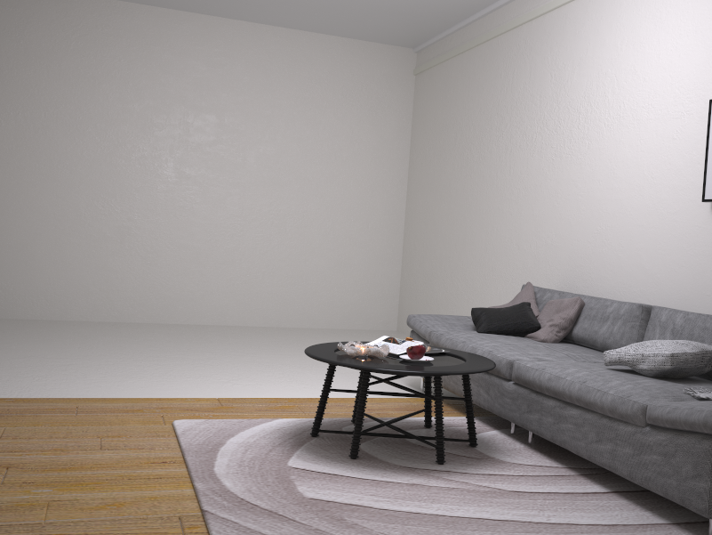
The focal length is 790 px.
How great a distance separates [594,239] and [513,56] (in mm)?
2086

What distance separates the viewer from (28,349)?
6096 millimetres

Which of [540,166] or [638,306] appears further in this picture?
[540,166]

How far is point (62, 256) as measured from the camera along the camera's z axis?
790 cm

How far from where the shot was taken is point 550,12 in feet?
20.1

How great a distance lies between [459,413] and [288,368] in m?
1.68

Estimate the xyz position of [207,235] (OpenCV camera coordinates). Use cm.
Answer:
(-155, -34, 831)

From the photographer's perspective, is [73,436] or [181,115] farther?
[181,115]

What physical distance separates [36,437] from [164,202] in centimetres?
476

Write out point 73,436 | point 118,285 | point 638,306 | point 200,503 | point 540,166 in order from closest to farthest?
point 200,503
point 73,436
point 638,306
point 540,166
point 118,285

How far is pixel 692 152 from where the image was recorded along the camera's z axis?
4.52 metres

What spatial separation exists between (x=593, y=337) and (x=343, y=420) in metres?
1.59

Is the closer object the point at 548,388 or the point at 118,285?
the point at 548,388

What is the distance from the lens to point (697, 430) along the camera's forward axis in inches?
110

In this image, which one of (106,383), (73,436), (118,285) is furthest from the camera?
(118,285)

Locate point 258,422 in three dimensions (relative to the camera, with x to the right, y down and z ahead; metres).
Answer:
(-0.51, 0.80, 4.15)

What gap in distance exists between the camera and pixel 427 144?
27.7ft

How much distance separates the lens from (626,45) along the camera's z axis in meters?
5.17

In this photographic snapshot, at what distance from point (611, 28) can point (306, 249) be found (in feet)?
14.0

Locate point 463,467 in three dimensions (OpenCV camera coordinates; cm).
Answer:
(48, 90, 353)

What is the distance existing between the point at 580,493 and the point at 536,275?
120 inches

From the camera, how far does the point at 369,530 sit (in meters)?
2.70

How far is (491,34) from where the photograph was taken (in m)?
7.05
